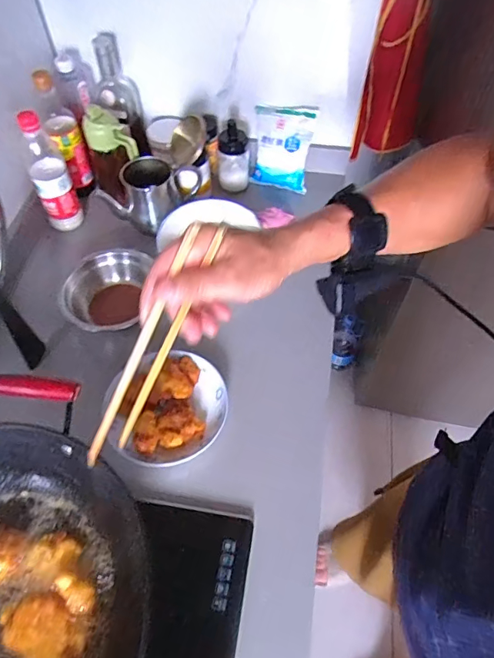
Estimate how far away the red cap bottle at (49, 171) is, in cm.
85.3
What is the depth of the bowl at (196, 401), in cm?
65.8
